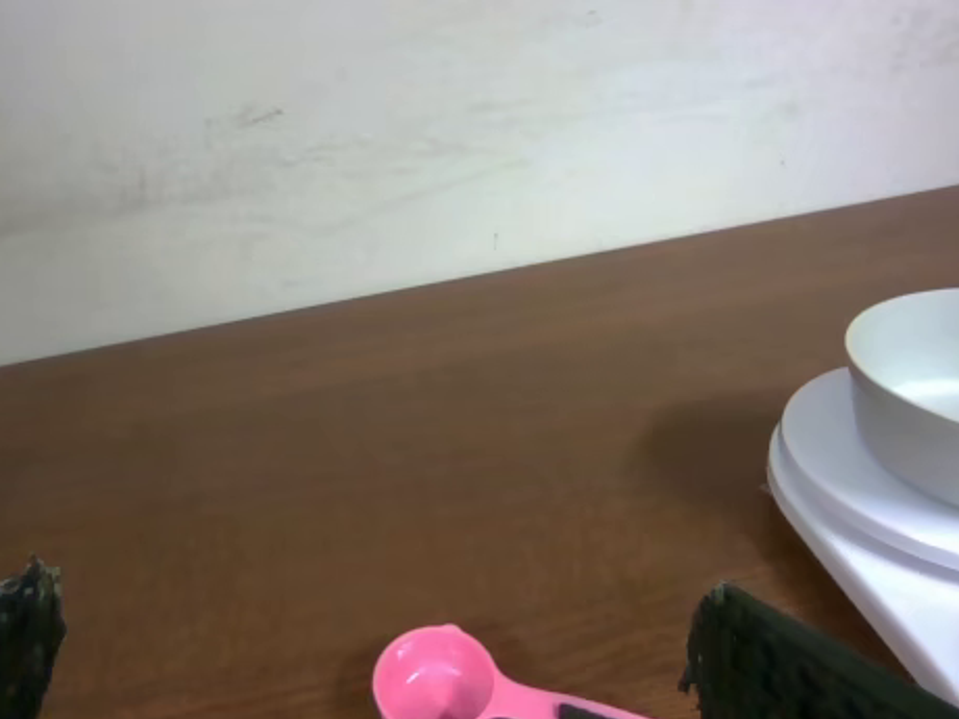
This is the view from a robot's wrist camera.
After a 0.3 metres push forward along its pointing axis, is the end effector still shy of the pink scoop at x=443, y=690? no
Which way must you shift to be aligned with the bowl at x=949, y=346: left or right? right
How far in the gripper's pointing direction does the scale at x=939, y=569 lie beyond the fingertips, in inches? approx. 5 inches
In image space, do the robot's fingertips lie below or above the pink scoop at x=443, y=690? above
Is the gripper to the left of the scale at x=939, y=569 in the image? yes
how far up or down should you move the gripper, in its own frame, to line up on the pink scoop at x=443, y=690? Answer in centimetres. down by 16 centimetres
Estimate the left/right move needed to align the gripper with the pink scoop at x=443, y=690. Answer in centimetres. right by 2 centimetres
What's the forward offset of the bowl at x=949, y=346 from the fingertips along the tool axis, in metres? approx. 0.21 metres
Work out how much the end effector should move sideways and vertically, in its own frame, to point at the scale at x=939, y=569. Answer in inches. right by 8 inches, down by 4 inches
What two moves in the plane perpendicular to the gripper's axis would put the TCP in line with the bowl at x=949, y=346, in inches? right by 10 inches, down by 2 inches
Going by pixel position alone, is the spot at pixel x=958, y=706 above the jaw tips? no
